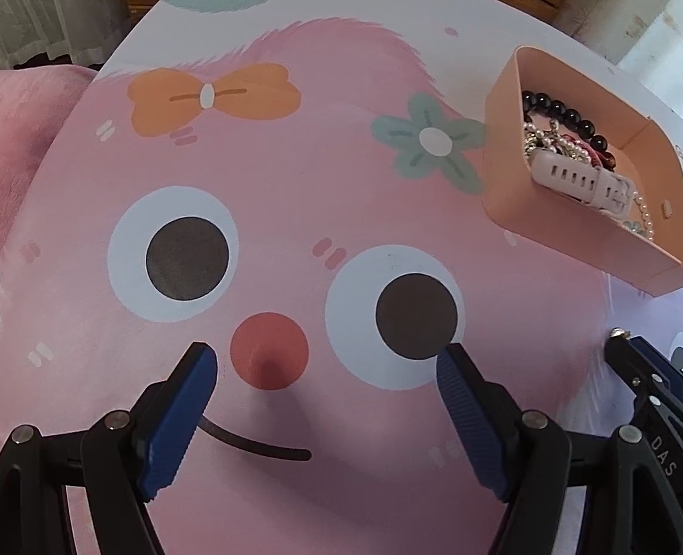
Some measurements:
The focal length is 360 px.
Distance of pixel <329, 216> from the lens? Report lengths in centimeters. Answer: ~17.7 centimeters
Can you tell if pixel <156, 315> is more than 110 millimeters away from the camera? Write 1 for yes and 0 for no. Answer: 1
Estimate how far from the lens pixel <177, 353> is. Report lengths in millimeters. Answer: ~148 millimeters
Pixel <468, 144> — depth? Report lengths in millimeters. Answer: ~205 millimeters
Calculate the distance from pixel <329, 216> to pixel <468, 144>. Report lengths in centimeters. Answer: ~10.5 centimeters
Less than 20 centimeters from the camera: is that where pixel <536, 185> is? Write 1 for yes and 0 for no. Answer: 1
